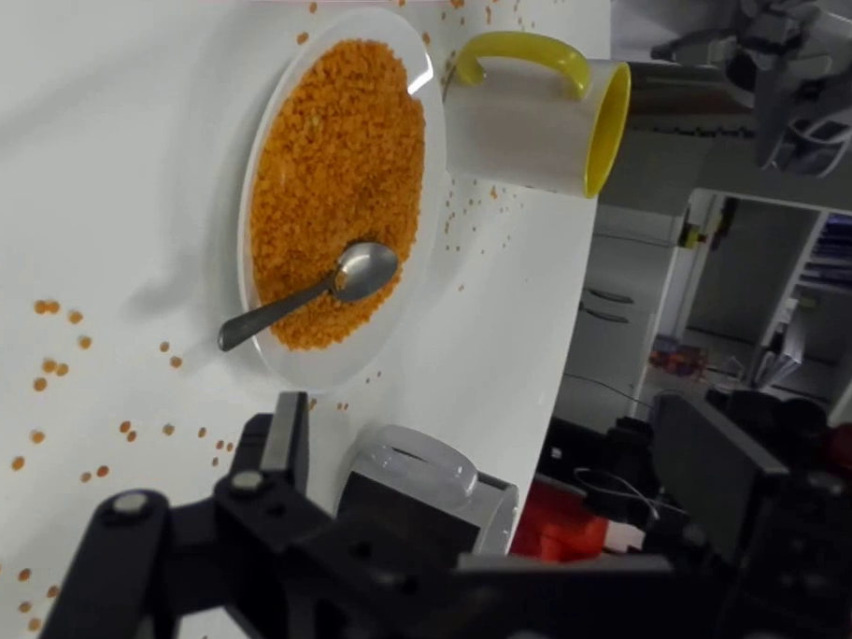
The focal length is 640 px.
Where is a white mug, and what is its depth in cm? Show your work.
Location: (534, 122)
Endpoints: (520, 184), (548, 37)
Span in pixels = sqrt((548 - 520)**2 + (184 - 37)**2) = 150 px
Real span ~ 8.8 cm
Distance = focal length * real span / span in pixels = 640 * 8.8 / 150 = 37.5 cm
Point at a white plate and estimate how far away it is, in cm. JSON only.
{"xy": [314, 370], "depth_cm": 33.4}
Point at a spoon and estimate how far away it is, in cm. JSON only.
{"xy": [368, 262], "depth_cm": 34.2}
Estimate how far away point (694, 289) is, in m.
2.61
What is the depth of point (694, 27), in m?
1.58
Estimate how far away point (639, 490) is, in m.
1.88
